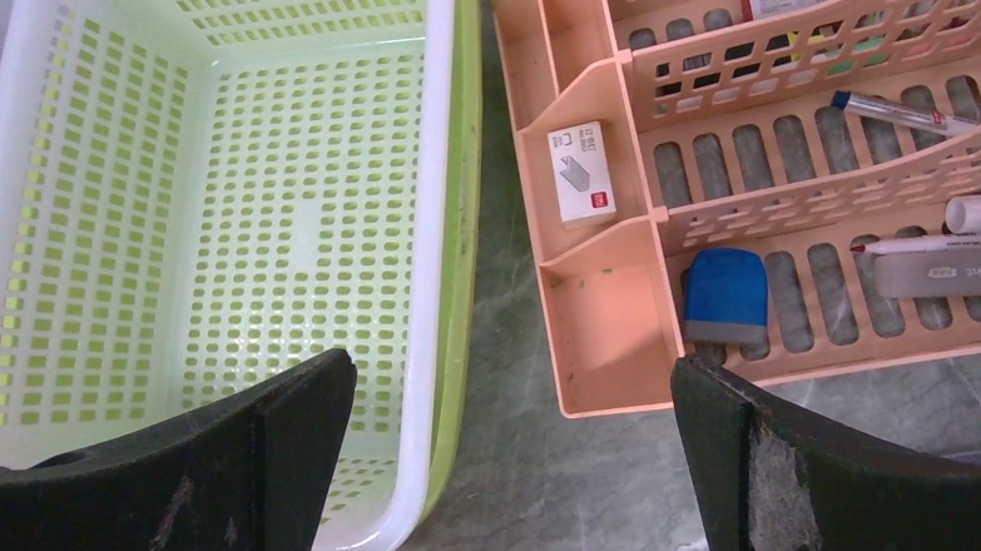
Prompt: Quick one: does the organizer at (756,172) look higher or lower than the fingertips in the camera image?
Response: Higher.

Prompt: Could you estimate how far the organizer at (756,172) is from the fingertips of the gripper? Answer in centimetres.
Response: 24.4 cm.

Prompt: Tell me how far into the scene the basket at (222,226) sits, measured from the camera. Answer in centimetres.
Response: 37.9 cm.

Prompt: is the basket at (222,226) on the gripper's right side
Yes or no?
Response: No.

